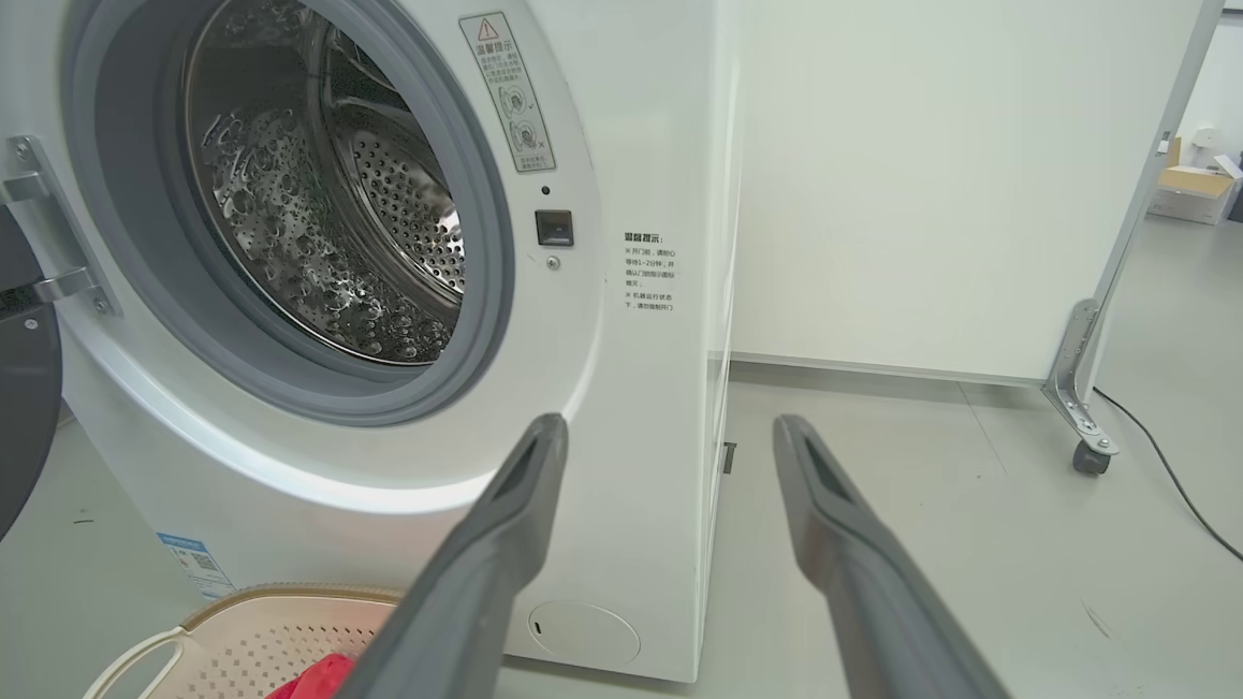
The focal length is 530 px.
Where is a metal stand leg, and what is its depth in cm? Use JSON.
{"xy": [1095, 450], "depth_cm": 76.8}
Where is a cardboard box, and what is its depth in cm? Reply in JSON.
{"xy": [1195, 192], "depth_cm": 217.7}
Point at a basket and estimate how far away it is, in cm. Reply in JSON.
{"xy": [250, 641], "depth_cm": 46.3}
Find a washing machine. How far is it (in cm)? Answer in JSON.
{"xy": [370, 201], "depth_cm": 69.2}
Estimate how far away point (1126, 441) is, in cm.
86.6
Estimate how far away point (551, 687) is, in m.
0.521
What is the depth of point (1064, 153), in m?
0.720
